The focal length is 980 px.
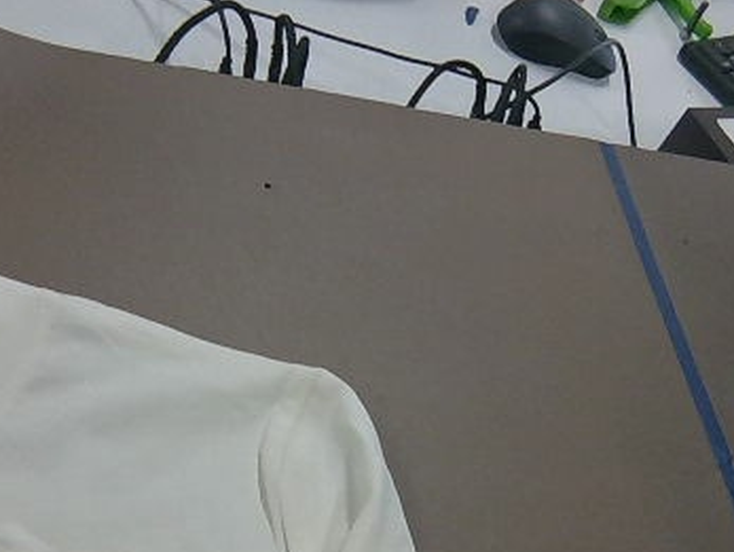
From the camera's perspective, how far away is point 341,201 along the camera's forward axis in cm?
45.5

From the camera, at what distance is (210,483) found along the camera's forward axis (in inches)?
13.77

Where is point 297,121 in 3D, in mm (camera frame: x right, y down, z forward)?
(-33, -72, 475)

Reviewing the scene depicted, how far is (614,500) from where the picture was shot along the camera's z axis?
409mm

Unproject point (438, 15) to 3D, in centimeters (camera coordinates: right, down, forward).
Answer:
(5.3, -18.8, 73.5)

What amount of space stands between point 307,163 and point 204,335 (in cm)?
11.1

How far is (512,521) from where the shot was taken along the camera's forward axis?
1.262ft

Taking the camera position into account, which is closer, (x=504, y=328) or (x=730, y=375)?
(x=504, y=328)

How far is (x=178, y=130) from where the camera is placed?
0.446m

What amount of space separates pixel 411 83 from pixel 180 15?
152 mm

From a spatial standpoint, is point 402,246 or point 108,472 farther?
point 402,246

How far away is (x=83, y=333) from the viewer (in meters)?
0.367

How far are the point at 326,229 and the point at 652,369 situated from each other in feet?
0.550

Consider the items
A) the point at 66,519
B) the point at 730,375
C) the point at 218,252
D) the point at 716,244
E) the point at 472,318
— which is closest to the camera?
the point at 66,519

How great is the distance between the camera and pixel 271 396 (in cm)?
37.8

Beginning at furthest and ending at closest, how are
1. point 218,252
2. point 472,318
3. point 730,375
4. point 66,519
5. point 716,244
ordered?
point 716,244, point 730,375, point 472,318, point 218,252, point 66,519

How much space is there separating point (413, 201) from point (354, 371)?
0.105 meters

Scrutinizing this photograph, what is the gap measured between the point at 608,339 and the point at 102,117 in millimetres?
249

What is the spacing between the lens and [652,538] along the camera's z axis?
0.403m

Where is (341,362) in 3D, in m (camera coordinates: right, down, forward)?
(-0.010, 0.035, 0.402)

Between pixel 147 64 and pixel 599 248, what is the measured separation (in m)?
0.235

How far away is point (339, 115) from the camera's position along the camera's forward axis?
488 millimetres

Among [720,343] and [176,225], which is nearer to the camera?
[176,225]
